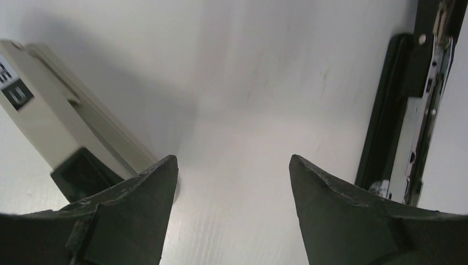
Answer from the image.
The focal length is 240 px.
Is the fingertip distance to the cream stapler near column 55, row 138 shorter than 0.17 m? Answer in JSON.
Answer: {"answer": true}
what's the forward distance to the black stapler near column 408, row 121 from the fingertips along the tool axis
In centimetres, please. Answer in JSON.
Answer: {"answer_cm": 4}
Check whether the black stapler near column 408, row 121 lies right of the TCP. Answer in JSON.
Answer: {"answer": true}
